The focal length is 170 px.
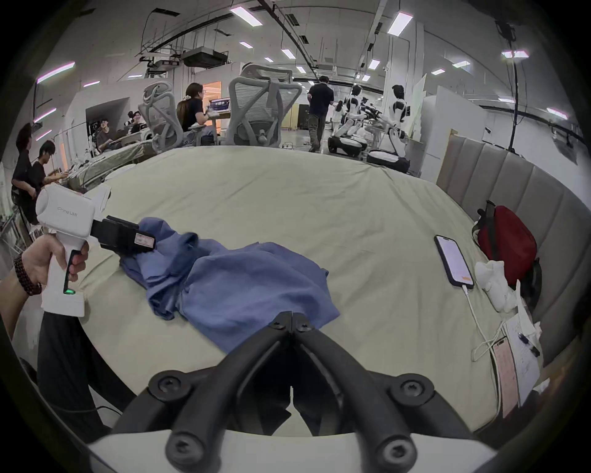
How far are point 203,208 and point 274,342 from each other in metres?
0.385

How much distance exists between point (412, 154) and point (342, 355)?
3720 millimetres

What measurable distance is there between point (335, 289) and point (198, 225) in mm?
288

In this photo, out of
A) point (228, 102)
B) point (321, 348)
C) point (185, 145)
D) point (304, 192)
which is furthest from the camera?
point (228, 102)

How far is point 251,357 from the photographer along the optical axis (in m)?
0.061

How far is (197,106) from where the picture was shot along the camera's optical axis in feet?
4.090

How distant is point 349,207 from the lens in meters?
0.437

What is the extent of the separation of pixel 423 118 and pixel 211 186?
3600 mm

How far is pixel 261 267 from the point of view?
0.614 feet

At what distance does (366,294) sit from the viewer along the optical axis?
23.4cm

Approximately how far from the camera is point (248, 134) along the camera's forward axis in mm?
1087

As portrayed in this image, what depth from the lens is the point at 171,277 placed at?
0.621 feet

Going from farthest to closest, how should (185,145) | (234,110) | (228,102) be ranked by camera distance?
(228,102), (185,145), (234,110)

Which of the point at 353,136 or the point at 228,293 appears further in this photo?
the point at 353,136

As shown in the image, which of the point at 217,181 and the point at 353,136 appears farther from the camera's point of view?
the point at 353,136

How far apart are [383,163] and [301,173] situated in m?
2.322

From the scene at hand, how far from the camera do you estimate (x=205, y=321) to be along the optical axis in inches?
6.00

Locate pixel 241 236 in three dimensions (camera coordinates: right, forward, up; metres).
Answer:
(-0.100, 0.310, 0.000)

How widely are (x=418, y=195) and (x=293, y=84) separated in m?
1.017

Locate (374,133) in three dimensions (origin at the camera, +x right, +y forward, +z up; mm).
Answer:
(1594, 2923, 2099)

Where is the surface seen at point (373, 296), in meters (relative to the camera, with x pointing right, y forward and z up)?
(0.114, 0.232, -0.088)

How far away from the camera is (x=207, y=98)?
190.80 inches

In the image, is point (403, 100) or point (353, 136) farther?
point (353, 136)
